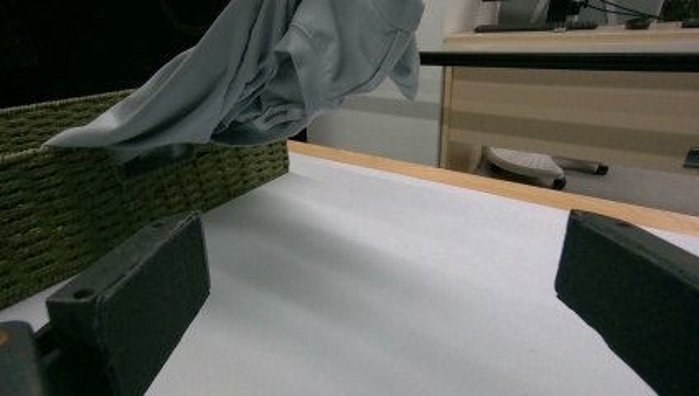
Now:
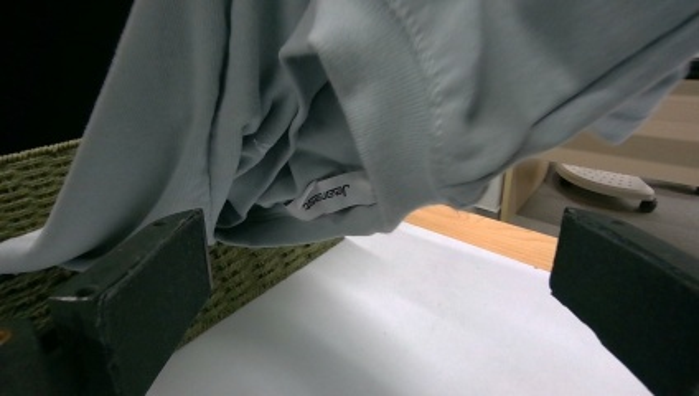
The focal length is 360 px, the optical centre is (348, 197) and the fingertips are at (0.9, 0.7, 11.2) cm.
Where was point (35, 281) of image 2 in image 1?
[84, 158]
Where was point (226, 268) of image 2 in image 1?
[202, 175]
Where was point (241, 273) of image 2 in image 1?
[212, 181]
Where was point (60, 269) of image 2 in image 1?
[104, 150]
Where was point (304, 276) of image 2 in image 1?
[260, 192]
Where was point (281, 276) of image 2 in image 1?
[241, 190]
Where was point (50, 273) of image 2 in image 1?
[94, 153]
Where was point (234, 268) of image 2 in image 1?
[208, 176]
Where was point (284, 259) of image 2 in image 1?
[243, 177]
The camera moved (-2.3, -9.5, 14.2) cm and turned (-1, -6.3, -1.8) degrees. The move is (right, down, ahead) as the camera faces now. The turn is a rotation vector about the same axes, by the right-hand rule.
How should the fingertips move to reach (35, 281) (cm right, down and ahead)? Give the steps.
In image 1: (84, 158)
Lens distortion: small
With the camera's turn undone = (84, 158) rotated by (1, 6.3, 1.8) degrees = (141, 147)
Parallax in y = 147 - 281 = -134 px
Pixels from centre = 147 - 197 = -50 px
Depth = (focal length * move down - pixels from centre * move ahead) / parallax = (360 * (-9.5) - (-50) * 14.2) / (-134) = (-3420 - (-710)) / (-134) = -2710 / (-134) = 20.2 cm
Right of the camera ≈ -17.8 cm
Down from the camera ≈ 4.8 cm
Offset = (right, down, depth) - fingertips = (-17.8, 4.8, 20.2) - (0.9, 0.7, 11.2) = (-18.7, 4.1, 9.0) cm
Between the fingers? no
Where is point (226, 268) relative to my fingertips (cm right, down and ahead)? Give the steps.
In image 1: (202, 175)
Lens distortion: small
With the camera's turn undone = (202, 175) rotated by (1, 6.3, 1.8) degrees = (247, 166)
Parallax in y = 166 - 268 = -102 px
Pixels from centre = 166 - 197 = -31 px
Depth = (focal length * move down - pixels from centre * move ahead) / parallax = (360 * (-9.5) - (-31) * 14.2) / (-102) = (-3420 - (-440.2)) / (-102) = -2979.8 / (-102) = 29.2 cm
Right of the camera = (x - centre x) * depth / focal length = (226 - 348) * 29.2 / 360 = -9.9 cm
Down from the camera = (y - centre y) * depth / focal length = (268 - 197) * 29.2 / 360 = 5.8 cm
Offset = (right, down, depth) - fingertips = (-9.9, 5.8, 29.2) - (0.9, 0.7, 11.2) = (-10.8, 5.1, 18.0) cm
Between the fingers? no
